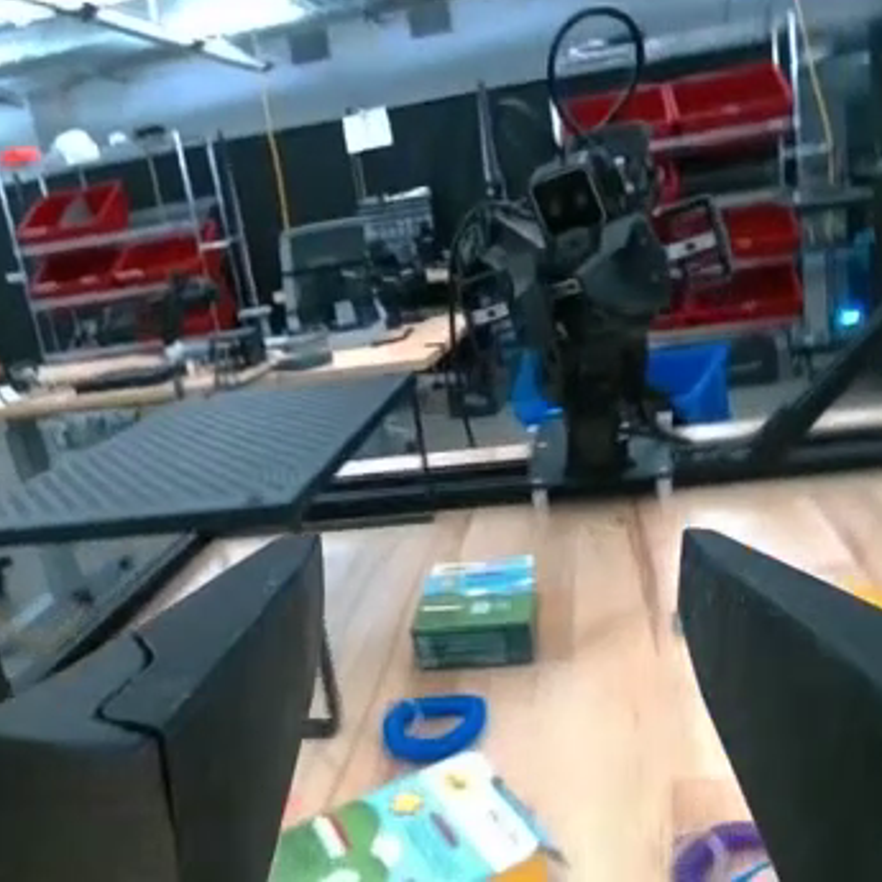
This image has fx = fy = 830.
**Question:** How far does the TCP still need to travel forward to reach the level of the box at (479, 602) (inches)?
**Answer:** 13.8

